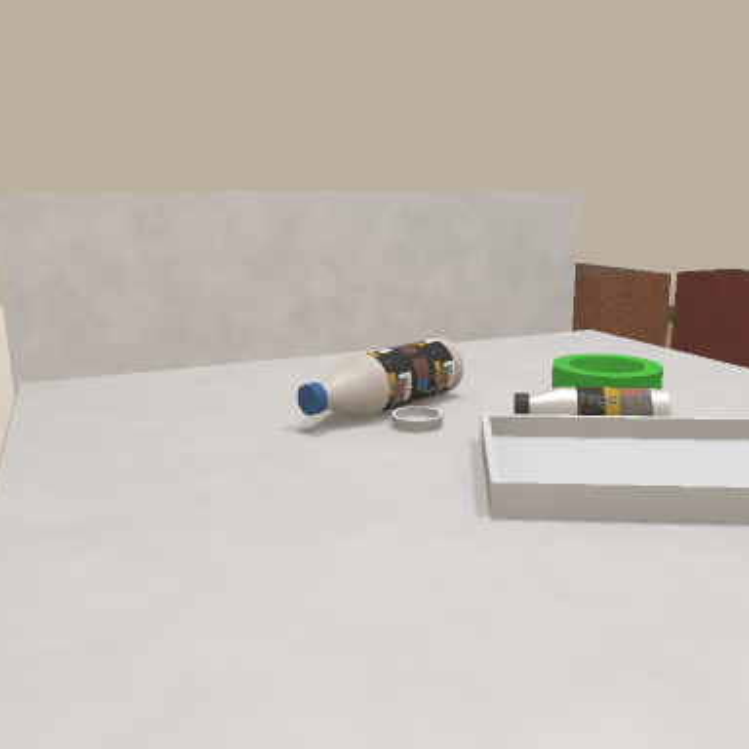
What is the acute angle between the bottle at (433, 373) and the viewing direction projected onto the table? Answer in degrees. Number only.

45

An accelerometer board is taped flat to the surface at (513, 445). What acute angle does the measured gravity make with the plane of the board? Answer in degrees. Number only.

89

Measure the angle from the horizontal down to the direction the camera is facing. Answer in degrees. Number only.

14

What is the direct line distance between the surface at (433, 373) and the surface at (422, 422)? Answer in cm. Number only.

9.8

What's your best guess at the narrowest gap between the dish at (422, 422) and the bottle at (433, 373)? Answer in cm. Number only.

1.2

